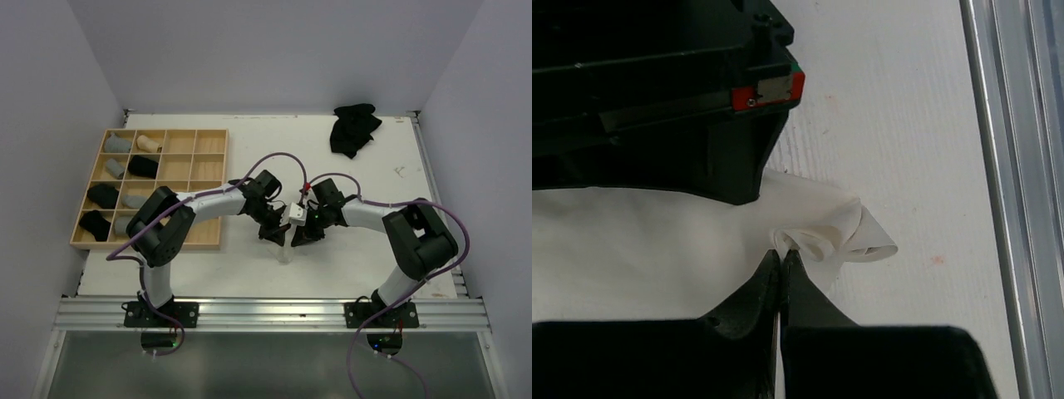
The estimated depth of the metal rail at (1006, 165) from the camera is 216 millimeters.
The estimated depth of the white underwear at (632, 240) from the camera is 156 millimeters.
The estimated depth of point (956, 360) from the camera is 31 millimeters.
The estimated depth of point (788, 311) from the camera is 81 millimeters.
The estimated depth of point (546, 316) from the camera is 147 millimeters.
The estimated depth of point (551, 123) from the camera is 61 millimeters.
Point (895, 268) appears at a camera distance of 197 millimeters.
